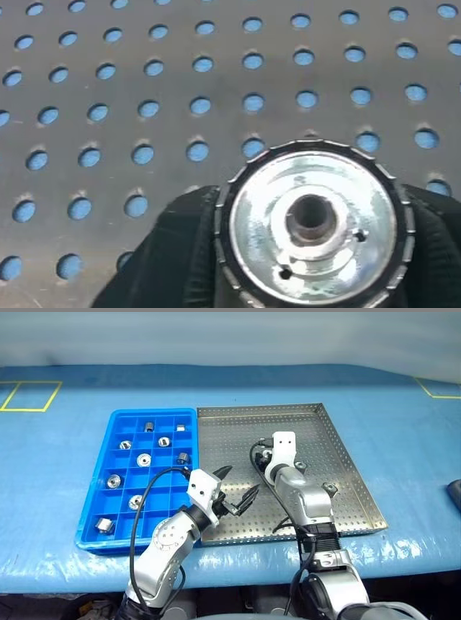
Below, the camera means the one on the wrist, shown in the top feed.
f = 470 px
Not the length, the width: how wide is the metal roller @ x=312, y=231?
Measured across, the metal roller @ x=312, y=231 comes to 1.5 in.
distance camera the metal roller @ x=312, y=231
From the lens, the metal roller @ x=312, y=231 is about 3.4 in away.
